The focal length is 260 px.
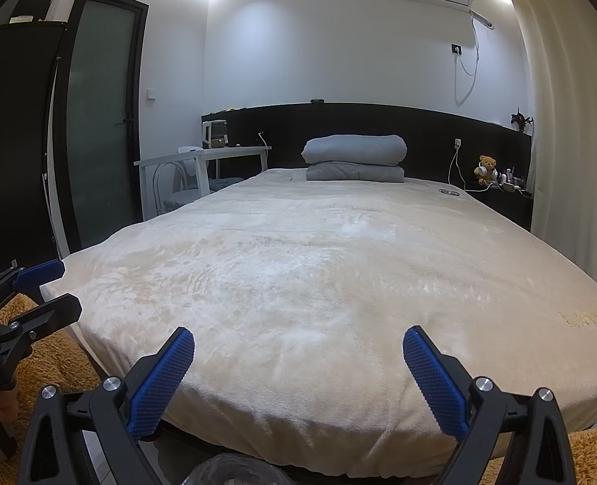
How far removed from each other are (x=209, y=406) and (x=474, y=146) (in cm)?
235.5

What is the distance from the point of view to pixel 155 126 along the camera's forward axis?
165.9cm

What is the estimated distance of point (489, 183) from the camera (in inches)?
63.01

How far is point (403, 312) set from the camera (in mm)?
343

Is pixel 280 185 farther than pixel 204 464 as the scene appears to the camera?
Yes

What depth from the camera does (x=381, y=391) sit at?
0.753 ft

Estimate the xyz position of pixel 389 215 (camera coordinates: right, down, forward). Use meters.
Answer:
(0.279, -0.087, 0.763)

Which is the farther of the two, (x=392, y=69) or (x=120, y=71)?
(x=392, y=69)

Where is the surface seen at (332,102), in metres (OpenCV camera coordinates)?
(0.281, -1.165, 1.923)

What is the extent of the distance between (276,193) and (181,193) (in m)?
0.97

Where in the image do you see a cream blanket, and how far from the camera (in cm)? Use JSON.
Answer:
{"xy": [341, 275], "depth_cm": 43.2}

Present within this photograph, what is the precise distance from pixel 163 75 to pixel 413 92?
204.8 centimetres

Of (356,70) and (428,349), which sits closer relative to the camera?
(428,349)

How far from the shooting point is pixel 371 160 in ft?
5.14

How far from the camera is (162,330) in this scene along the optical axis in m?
0.32

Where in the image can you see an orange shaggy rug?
(47,359)

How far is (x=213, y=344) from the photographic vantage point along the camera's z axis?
0.30 m

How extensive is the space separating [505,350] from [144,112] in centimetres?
220.0

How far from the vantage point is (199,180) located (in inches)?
52.43
